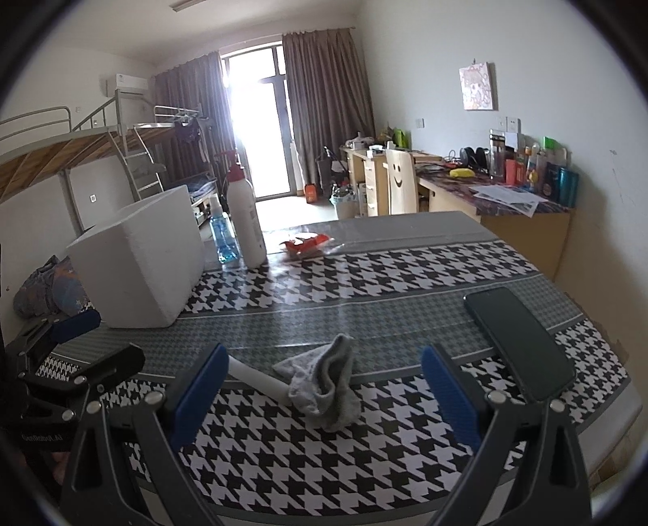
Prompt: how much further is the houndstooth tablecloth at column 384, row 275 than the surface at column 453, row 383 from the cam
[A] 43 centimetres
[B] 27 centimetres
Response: [B]

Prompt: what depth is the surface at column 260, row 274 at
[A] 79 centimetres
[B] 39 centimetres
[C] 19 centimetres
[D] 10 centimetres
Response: [B]

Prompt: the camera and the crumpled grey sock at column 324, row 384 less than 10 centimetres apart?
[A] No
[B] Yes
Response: [A]

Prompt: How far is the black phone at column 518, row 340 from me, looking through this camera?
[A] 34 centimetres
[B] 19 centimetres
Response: [B]

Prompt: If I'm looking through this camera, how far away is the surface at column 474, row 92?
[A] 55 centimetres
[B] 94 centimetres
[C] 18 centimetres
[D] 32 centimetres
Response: [B]

